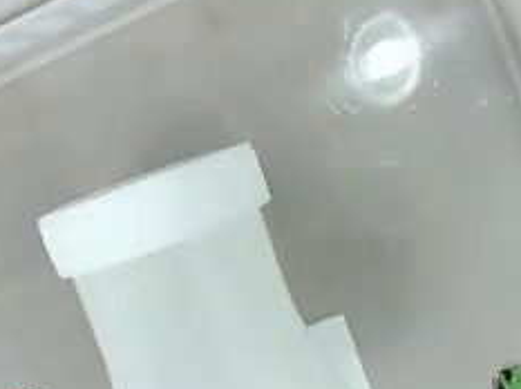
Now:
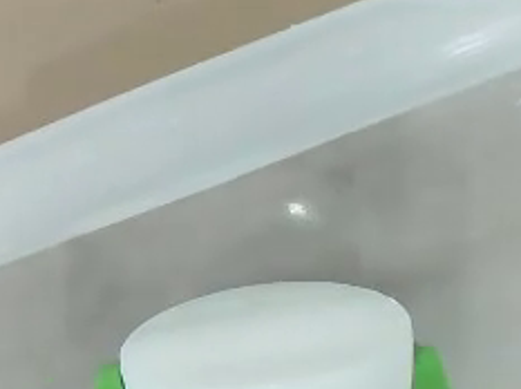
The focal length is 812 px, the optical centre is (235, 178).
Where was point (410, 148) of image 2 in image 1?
[284, 28]
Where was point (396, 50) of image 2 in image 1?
out of view
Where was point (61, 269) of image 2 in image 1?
[19, 147]
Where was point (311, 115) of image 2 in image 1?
out of view
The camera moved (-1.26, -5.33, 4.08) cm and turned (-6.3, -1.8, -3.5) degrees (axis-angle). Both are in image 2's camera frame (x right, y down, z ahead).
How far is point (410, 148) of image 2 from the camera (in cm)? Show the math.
Match in image 1: (284, 28)
Lens distortion: small
Without the rotation = (284, 28) rotated by (6.3, 1.8, 3.5) degrees = (323, -63)
Disparity in y = -63 - 148 = -211 px
Pixels from centre = -63 - 178 = -241 px
Depth = (focal length * move down - pixels from centre * move ahead) / disparity = (812 * (-5.33) - (-241) * 4.08) / (-211) = (-4327.96 - (-983.28)) / (-211) = -3344.68 / (-211) = 15.9 cm
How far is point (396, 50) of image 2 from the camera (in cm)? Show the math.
Match in image 1: out of view, so can't triangulate
Depth by eye ≈ 7.8 cm
